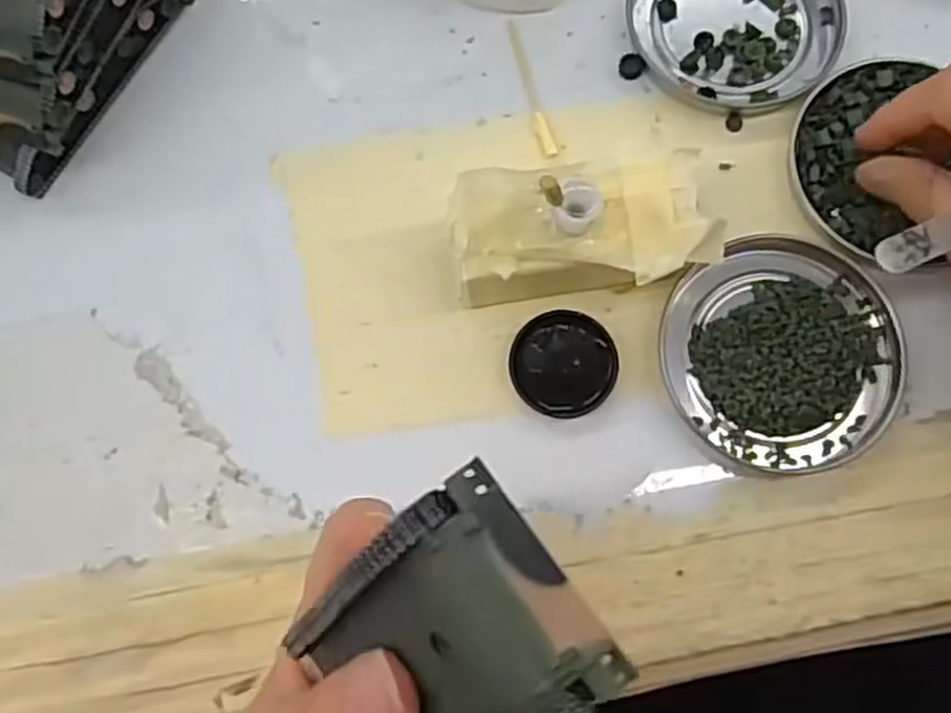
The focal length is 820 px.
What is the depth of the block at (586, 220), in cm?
27.1
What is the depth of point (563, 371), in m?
0.28
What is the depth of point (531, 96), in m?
0.30
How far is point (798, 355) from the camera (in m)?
0.27
